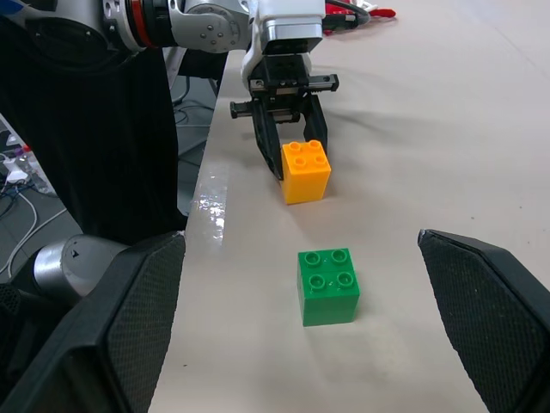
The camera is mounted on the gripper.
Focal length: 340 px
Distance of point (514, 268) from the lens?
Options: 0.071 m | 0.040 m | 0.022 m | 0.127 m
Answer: 0.071 m
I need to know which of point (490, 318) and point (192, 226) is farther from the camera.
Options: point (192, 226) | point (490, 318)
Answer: point (192, 226)
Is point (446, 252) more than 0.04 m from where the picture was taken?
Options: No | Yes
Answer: Yes
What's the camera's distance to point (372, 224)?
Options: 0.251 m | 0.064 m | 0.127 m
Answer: 0.251 m
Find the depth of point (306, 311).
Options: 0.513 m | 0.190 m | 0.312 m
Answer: 0.190 m
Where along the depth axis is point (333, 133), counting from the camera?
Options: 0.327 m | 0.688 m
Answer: 0.327 m
